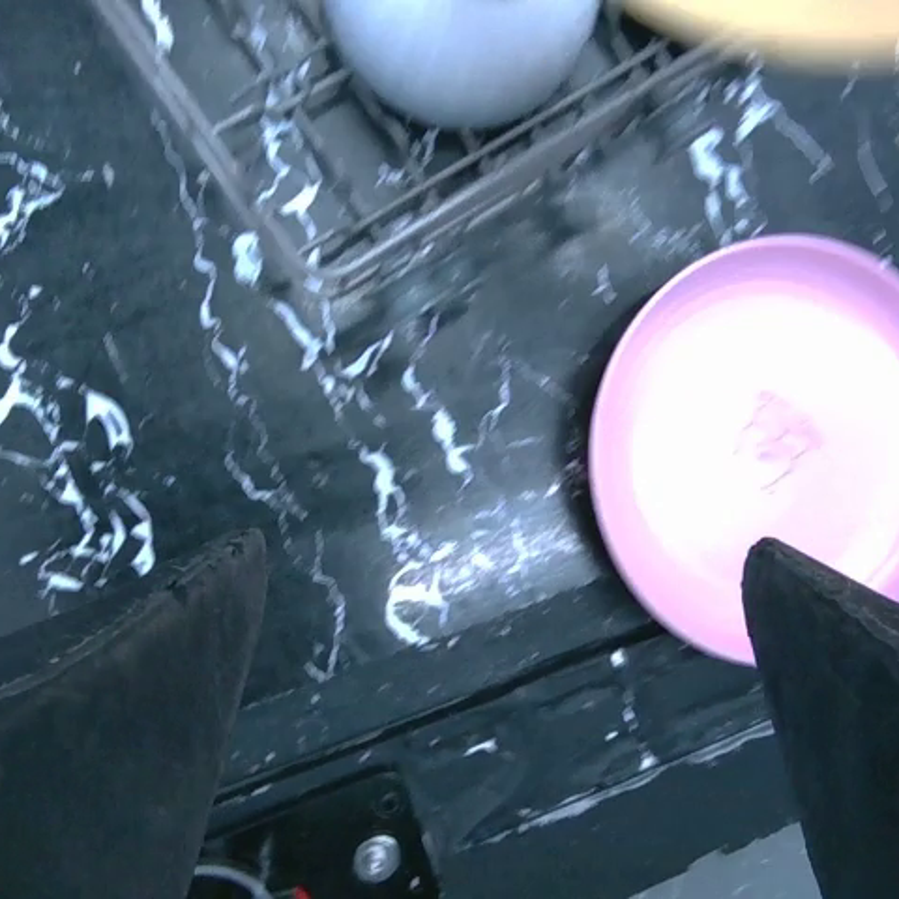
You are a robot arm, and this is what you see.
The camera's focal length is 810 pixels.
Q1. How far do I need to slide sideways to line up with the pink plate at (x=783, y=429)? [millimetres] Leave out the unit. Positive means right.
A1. 135

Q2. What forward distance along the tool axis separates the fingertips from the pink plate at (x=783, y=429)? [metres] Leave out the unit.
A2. 0.182

